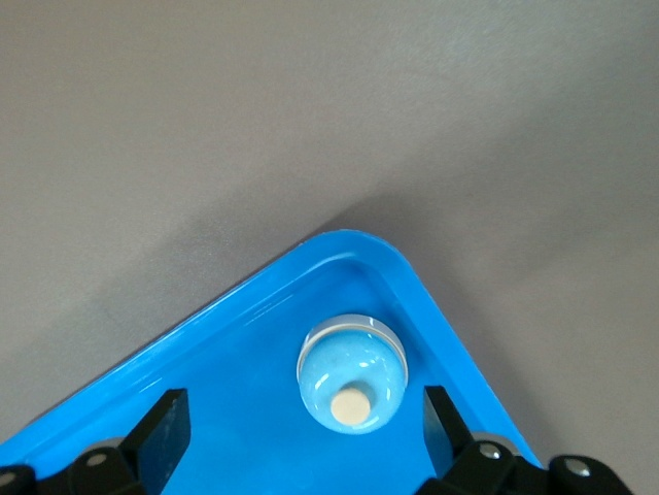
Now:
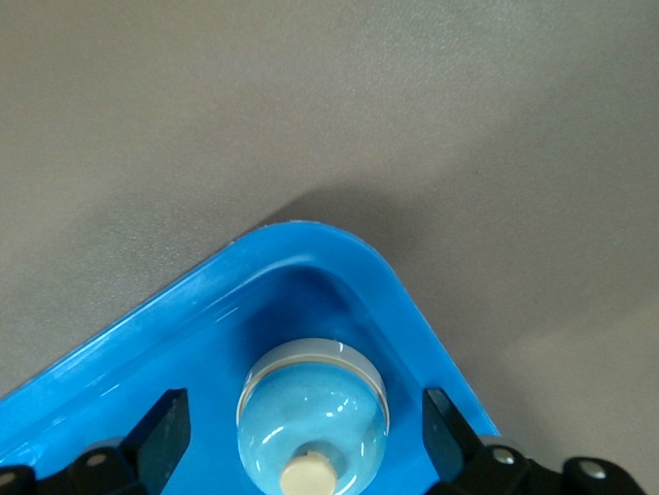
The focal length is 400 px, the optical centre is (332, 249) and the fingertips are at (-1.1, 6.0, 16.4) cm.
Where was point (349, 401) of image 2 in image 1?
[378, 357]
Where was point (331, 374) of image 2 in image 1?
[365, 338]
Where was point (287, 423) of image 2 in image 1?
[335, 370]
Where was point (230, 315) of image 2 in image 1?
[292, 296]
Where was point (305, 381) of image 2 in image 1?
[346, 342]
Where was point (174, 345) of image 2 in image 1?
[251, 319]
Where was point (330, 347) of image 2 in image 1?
[364, 320]
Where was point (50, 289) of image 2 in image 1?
[166, 277]
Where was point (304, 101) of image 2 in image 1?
[347, 148]
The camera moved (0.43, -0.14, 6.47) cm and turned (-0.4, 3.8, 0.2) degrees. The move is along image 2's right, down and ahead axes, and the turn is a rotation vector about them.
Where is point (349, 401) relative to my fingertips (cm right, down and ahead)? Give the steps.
Same point in image 1: (378, 357)
Lens distortion: small
Without the rotation = (378, 357) rotated by (0.4, -3.8, -0.2) degrees = (352, 353)
Parallax in y = 353 - 401 = -48 px
Pixels from centre = 353 - 249 = 104 px
Depth = (focal length * move down - pixels from centre * move ahead) / parallax = (400 * (-0.14) - 104 * 6.47) / (-48) = (-56 - 672.88) / (-48) = -728.88 / (-48) = 15.2 cm
Right of the camera = (x - centre x) * depth / focal length = (349 - 332) * 15.2 / 400 = 0.6 cm
Down from the camera = (y - centre y) * depth / focal length = (401 - 249) * 15.2 / 400 = 5.8 cm
From the fingertips = (right, down, depth) - fingertips = (0.6, 5.8, 15.2) - (-1.1, 6.0, 16.4) = (1.7, -0.2, -1.2) cm
Between the fingers? yes
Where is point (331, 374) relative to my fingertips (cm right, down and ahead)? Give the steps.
Same point in image 1: (365, 338)
Lens distortion: small
Without the rotation = (365, 338) rotated by (0.4, -3.8, -0.2) degrees = (339, 335)
Parallax in y = 335 - 374 = -39 px
Pixels from centre = 335 - 249 = 86 px
Depth = (focal length * move down - pixels from centre * move ahead) / parallax = (400 * (-0.14) - 86 * 6.47) / (-39) = (-56 - 556.42) / (-39) = -612.42 / (-39) = 15.7 cm
Right of the camera = (x - centre x) * depth / focal length = (331 - 332) * 15.7 / 400 = 0.0 cm
Down from the camera = (y - centre y) * depth / focal length = (374 - 249) * 15.7 / 400 = 4.9 cm
From the fingertips = (right, down, depth) - fingertips = (0.0, 4.9, 15.7) - (-1.1, 6.0, 16.4) = (1.1, -1.1, -0.7) cm
Between the fingers? maybe
